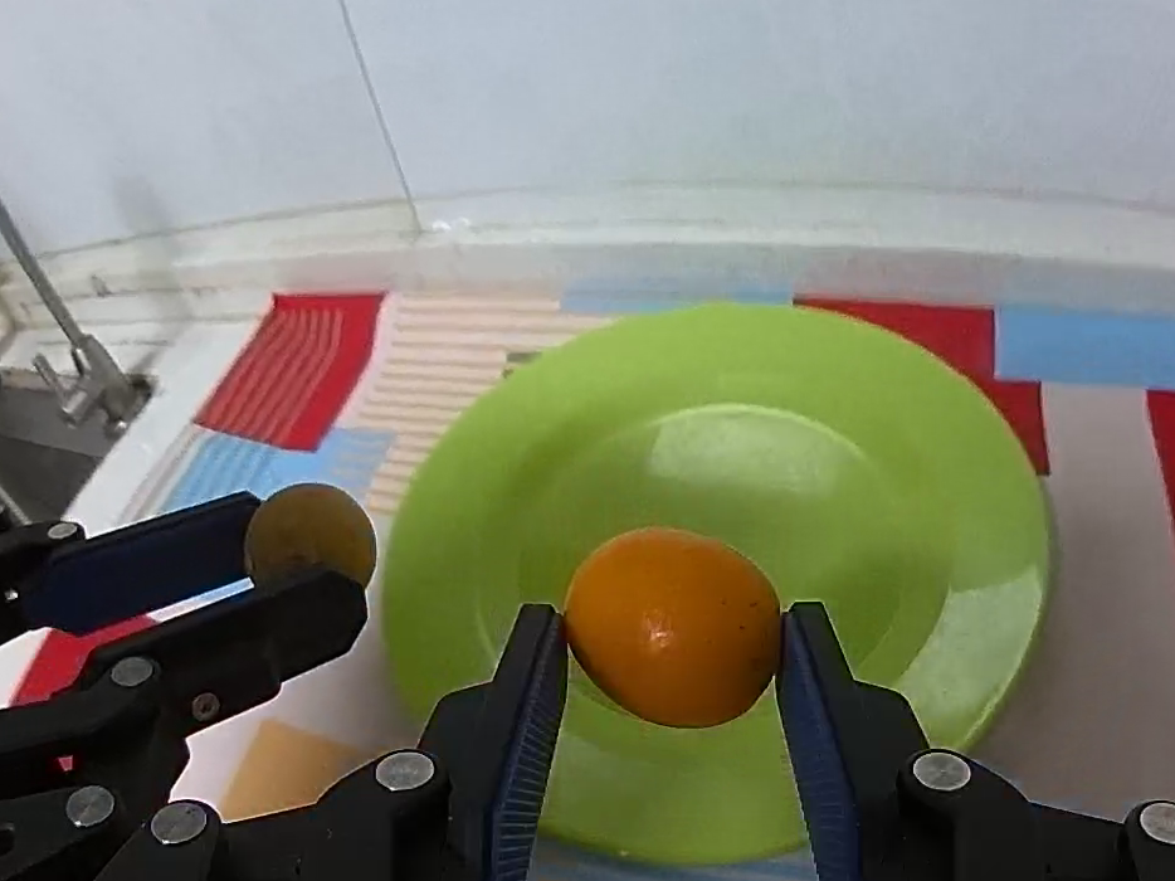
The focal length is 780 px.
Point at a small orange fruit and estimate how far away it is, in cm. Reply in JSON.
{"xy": [669, 616], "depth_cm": 11.3}
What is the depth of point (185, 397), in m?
0.383
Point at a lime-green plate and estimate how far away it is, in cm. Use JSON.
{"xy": [809, 439], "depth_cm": 27.8}
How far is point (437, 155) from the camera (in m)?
0.338
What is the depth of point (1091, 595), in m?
0.221
